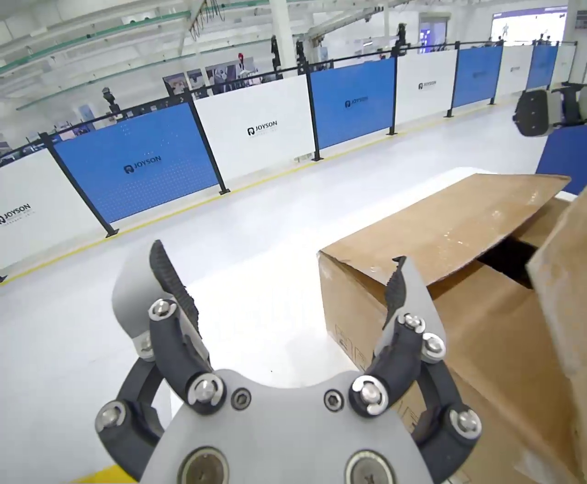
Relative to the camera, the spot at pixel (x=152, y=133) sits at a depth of 228 cm.
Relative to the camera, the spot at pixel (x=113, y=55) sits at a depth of 537 cm.
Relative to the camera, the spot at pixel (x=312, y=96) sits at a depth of 282 cm.
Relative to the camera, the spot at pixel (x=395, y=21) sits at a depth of 513 cm.
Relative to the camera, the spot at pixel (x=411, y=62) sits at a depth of 307 cm.
